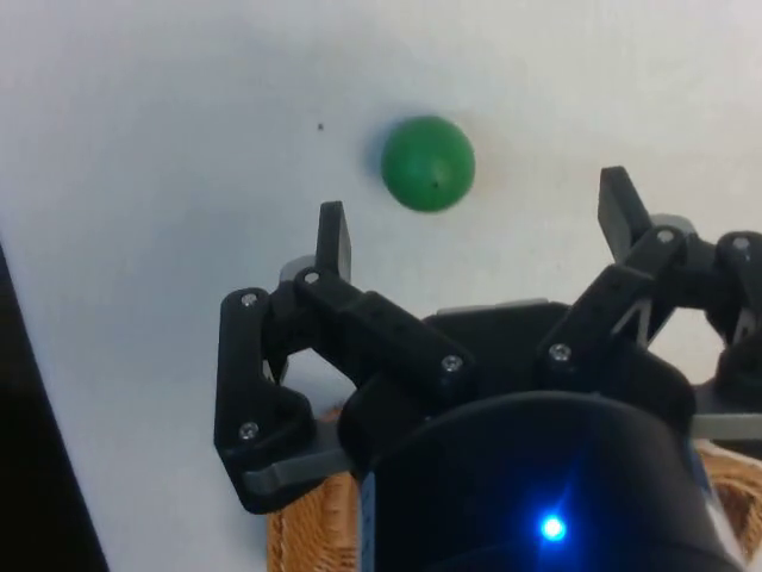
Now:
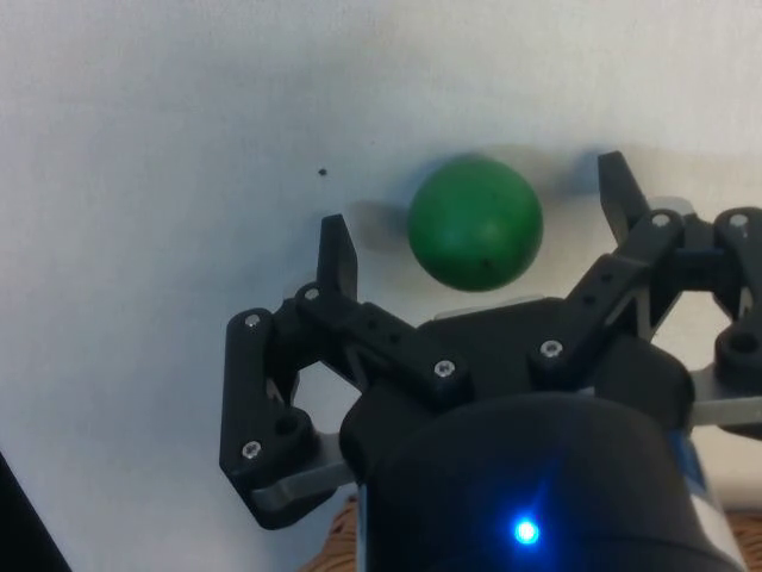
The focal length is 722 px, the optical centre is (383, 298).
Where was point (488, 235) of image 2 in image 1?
[437, 165]
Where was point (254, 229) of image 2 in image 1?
[267, 170]
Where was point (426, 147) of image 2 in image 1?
[395, 111]
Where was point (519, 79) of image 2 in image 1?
[460, 64]
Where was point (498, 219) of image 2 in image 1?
[443, 154]
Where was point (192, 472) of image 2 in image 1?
[196, 384]
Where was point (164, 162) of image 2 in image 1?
[206, 115]
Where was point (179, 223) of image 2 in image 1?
[211, 163]
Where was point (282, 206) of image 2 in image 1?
[289, 153]
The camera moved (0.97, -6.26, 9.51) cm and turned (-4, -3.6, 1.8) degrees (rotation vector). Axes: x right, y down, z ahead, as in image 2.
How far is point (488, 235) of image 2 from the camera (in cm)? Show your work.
Same point in image 1: (437, 165)
Lens distortion: small
With the camera's turn undone = (437, 165) rotated by (4, 3.6, -1.8) degrees = (479, 109)
Disparity in y = 109 - 235 = -126 px
Pixels from centre = 109 - 298 = -189 px
Depth = (focal length * move down - pixels from centre * move ahead) / disparity = (722 * (-6.26) - (-189) * 9.51) / (-126) = (-4519.72 - (-1797.39)) / (-126) = -2722.33 / (-126) = 21.6 cm
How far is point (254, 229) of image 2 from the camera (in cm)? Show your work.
Same point in image 1: (267, 170)
Lens distortion: small
With the camera's turn undone = (267, 170) rotated by (4, 3.6, -1.8) degrees = (307, 122)
Disparity in y = 122 - 229 = -107 px
Pixels from centre = 122 - 298 = -176 px
Depth = (focal length * move down - pixels from centre * move ahead) / disparity = (722 * (-6.26) - (-176) * 9.51) / (-107) = (-4519.72 - (-1673.76)) / (-107) = -2845.96 / (-107) = 26.6 cm
